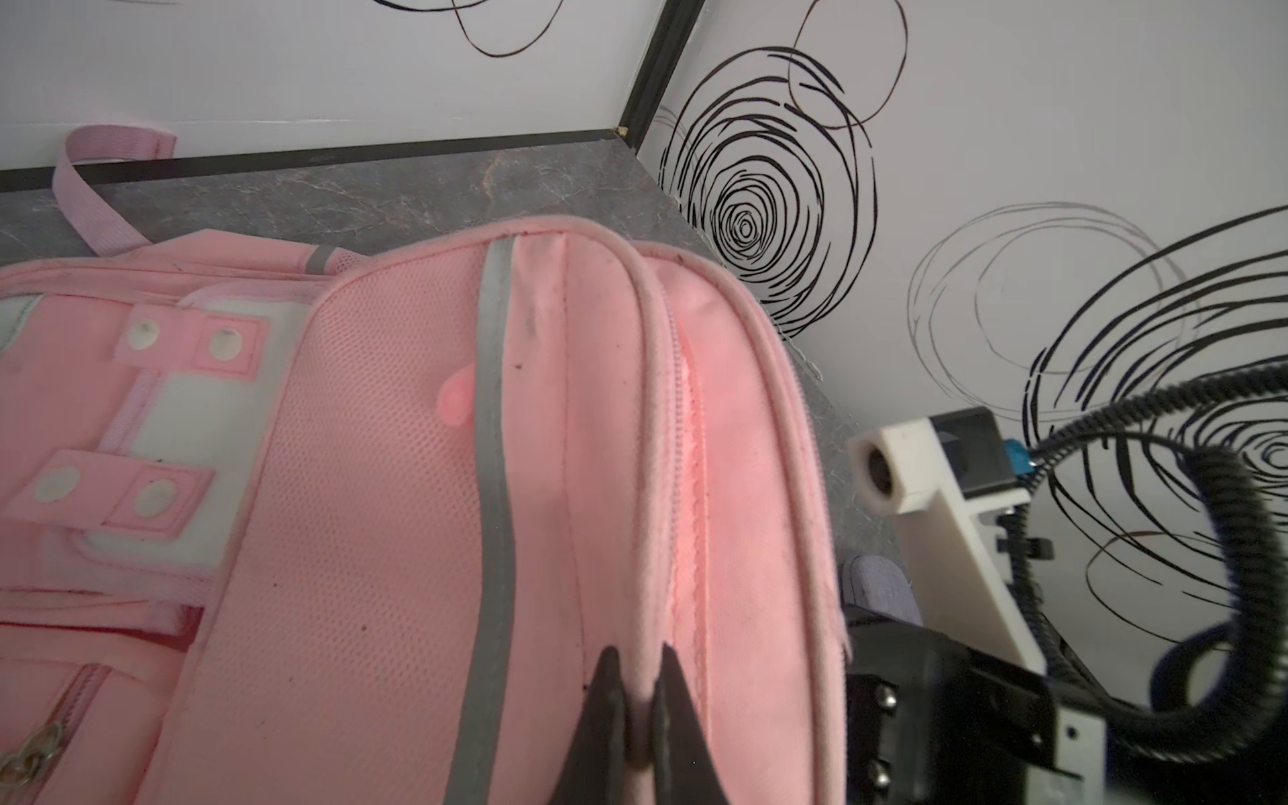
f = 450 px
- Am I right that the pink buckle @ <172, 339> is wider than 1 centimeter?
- Yes.
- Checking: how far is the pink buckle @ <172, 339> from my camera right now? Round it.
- 0.22 meters.
